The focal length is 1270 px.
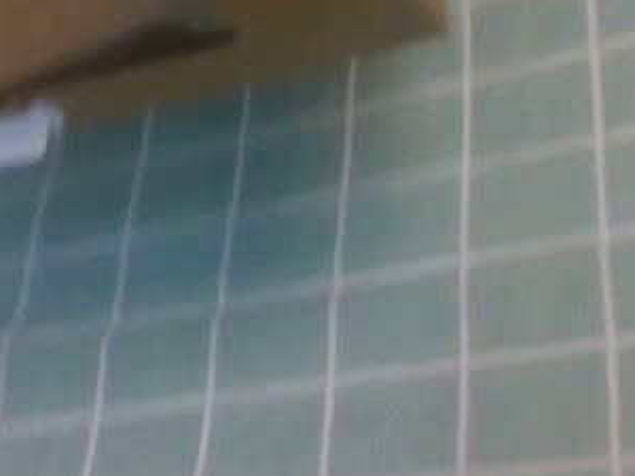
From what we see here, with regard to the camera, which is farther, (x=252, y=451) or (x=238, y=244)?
(x=238, y=244)

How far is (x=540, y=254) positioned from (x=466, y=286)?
0.025 m

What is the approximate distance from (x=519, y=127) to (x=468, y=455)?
0.114 m

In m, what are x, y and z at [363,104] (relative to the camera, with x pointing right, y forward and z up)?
(0.016, 0.460, 0.048)

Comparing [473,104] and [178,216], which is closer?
[473,104]

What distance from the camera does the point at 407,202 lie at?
42.7 centimetres

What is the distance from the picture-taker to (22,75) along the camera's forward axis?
1.093 ft

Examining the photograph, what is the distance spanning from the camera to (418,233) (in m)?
0.418

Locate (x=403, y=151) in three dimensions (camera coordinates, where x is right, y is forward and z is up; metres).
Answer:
(0.029, 0.439, 0.030)

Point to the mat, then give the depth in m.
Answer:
(572, 364), 0.367 m

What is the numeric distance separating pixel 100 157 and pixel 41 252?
45 mm

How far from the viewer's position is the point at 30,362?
1.570 ft

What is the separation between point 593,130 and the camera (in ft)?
1.325

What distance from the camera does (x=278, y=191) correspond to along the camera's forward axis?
0.459 metres

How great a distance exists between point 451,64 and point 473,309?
0.326ft

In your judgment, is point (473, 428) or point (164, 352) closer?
point (473, 428)

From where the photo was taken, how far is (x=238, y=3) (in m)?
0.295

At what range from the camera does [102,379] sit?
457 mm
